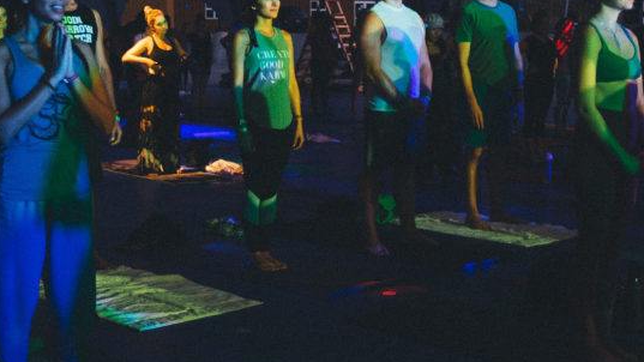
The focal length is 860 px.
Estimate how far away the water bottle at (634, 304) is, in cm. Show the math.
Edge pixels: (634, 271), (633, 330)
True size ~ 32.6 cm
Size in the image = sqrt((634 - 633)**2 + (330 - 271)**2) = 59 px
Depth = focal length * true size / size in the image = 860 * 32.6 / 59 = 475.2 cm
